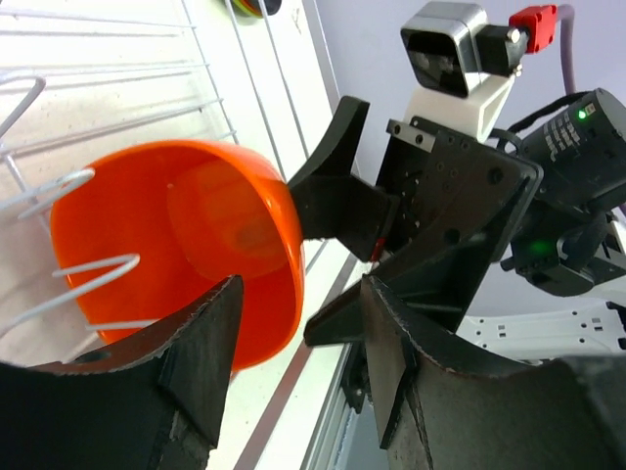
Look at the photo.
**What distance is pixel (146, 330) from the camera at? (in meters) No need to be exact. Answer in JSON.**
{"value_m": 0.09}

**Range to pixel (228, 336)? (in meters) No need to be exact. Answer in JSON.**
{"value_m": 0.13}

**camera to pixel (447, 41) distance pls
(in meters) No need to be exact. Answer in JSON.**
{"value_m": 0.18}

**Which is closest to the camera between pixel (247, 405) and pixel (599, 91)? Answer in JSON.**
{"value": "pixel (599, 91)"}

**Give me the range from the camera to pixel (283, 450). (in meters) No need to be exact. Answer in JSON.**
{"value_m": 0.38}

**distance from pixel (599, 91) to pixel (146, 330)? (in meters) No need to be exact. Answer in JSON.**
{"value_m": 0.27}

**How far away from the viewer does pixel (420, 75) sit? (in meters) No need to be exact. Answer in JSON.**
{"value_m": 0.22}

